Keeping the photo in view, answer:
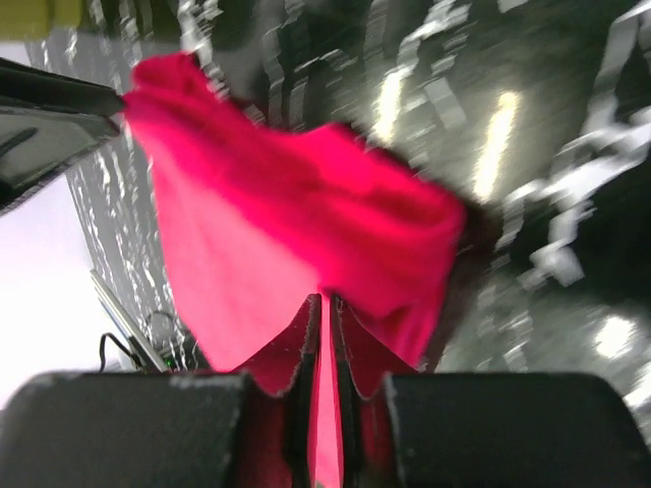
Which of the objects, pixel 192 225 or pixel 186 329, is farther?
pixel 186 329

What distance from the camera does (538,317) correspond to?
0.14 metres

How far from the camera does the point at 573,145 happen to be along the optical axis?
110 millimetres

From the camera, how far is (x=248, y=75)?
206 mm

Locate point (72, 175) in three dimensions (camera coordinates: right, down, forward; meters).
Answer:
(-0.402, -0.114, 0.617)

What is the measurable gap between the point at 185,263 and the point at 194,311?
1.67 inches

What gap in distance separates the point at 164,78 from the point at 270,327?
16.4cm

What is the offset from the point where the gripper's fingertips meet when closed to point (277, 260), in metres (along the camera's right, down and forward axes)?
(-0.021, -0.014, 0.021)

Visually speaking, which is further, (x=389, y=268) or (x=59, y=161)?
(x=59, y=161)

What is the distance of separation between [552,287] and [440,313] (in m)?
0.05

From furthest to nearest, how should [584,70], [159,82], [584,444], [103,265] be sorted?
[103,265], [159,82], [584,70], [584,444]

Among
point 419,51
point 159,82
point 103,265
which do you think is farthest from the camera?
point 103,265

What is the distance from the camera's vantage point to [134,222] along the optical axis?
0.45m

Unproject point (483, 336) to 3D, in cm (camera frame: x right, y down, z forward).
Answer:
(6.0, 3.4, 15.5)

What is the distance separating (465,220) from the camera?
14.3cm

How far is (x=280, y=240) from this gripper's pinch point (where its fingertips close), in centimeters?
3.0

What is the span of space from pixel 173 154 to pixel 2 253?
0.68m

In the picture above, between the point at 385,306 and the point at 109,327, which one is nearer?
the point at 385,306

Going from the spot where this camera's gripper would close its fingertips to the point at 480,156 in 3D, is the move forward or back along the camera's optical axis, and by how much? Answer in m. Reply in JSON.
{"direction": "back", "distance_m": 0.018}

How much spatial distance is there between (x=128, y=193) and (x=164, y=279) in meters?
0.10

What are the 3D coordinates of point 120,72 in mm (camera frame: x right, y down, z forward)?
(-175, -148, 331)

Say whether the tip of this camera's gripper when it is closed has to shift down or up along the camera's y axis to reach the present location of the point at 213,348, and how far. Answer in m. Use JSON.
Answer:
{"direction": "down", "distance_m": 0.058}

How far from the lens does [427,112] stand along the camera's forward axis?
13.9cm

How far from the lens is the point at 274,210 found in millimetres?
169

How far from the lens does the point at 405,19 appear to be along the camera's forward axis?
0.13 metres

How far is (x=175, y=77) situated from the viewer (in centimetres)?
24.1

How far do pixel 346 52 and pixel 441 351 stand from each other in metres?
0.13
